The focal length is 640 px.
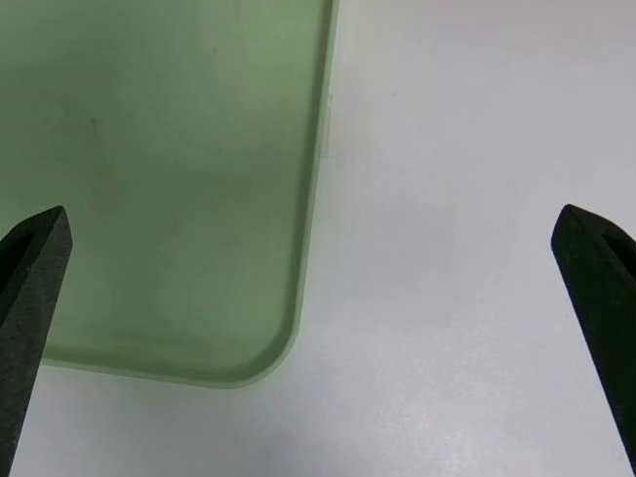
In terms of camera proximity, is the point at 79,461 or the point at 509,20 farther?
the point at 509,20

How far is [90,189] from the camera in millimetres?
299

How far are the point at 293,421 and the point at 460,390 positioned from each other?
0.263 ft

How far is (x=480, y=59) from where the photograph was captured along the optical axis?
12.37 inches

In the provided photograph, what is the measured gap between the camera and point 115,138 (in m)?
0.301

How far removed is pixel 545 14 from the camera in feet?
1.041

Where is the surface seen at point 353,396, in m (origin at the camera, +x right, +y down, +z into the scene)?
(0.016, 0.075, 0.300)

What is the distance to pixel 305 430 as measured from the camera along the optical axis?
298mm

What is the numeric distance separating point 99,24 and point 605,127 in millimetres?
249

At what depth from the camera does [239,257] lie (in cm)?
30.1

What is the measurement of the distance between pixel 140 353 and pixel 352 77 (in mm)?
167

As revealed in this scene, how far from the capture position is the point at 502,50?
1.034 ft

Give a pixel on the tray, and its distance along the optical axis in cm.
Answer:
(173, 93), 30.4 cm

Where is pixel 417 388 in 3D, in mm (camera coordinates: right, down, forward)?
(46, 71, 302)

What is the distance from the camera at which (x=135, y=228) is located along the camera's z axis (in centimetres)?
29.9

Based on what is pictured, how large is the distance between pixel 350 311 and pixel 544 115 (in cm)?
13.1
